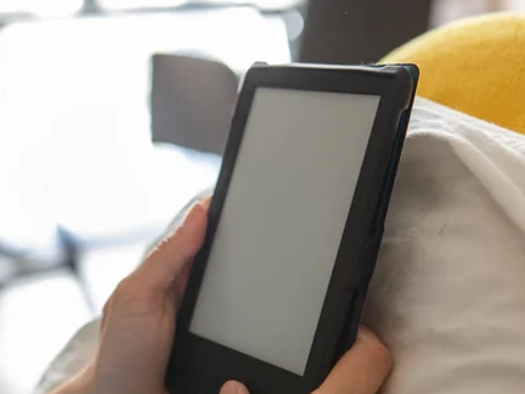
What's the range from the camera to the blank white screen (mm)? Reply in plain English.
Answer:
About 501 mm.
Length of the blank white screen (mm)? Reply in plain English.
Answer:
close to 117 mm
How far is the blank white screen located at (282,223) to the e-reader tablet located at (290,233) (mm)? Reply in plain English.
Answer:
Around 8 mm.
